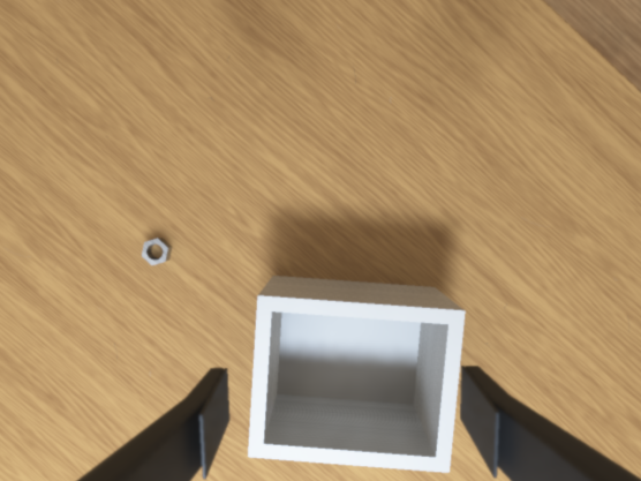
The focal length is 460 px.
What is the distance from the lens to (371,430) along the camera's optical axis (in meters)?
0.268

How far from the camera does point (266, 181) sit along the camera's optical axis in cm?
30.1

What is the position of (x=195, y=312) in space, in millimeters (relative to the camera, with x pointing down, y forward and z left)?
(49, 309, 85)

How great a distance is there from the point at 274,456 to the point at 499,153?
229 millimetres

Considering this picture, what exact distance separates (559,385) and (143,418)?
0.286m

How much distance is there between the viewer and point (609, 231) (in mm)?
301

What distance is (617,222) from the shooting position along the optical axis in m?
0.300

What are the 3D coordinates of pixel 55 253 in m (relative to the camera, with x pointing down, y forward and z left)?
(0.009, 0.307, 0.179)

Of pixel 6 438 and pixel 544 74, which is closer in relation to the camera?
pixel 544 74

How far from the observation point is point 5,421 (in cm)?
31.7

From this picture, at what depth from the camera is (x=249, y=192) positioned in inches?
11.89

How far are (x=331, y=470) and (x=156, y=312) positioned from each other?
0.163 metres

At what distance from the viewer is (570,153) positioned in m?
0.297

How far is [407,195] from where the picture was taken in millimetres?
301

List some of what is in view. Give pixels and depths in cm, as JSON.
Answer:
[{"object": "bin", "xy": [355, 374], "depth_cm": 30.8}, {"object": "nut", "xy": [149, 254], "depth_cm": 30.1}]

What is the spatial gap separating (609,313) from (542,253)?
61 millimetres
